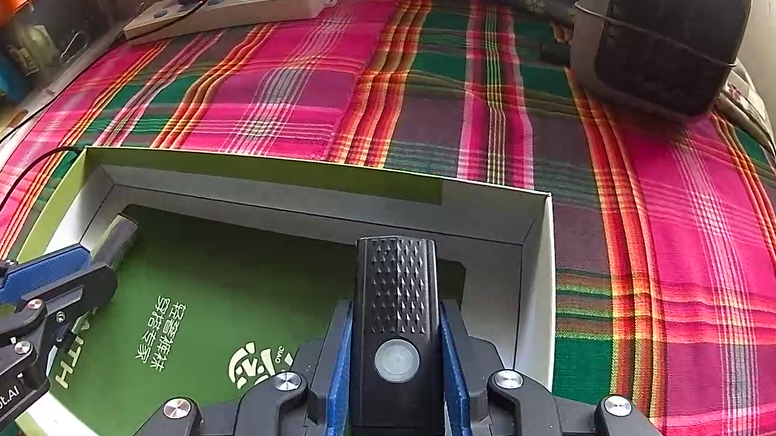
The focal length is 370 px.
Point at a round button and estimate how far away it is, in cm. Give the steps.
Location: (396, 358)
Opposite edges: (374, 360), (419, 360)
Apparent size = 419 - 374 = 45 px
Real size ~ 1.3 cm
Depth = focal length * real size / apparent size = 370 * 1.3 / 45 = 10.7 cm
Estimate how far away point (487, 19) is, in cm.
27.7
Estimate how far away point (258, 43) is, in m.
0.268
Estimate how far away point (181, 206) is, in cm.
16.5
